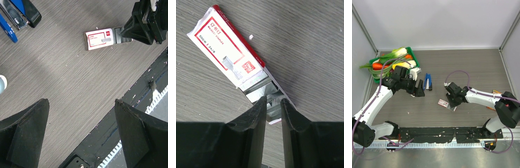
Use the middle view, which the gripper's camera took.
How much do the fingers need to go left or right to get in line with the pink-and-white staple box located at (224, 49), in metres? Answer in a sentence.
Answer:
Lining my fingers up with the pink-and-white staple box located at (224, 49) takes a sideways move of 0.045 metres to the left.
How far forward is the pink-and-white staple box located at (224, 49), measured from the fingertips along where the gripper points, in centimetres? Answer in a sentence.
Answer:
The axial distance from the jaws to the pink-and-white staple box located at (224, 49) is 2.4 centimetres.
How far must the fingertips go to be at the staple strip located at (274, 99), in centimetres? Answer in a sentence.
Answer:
The separation between the fingertips and the staple strip located at (274, 99) measures 0.4 centimetres.
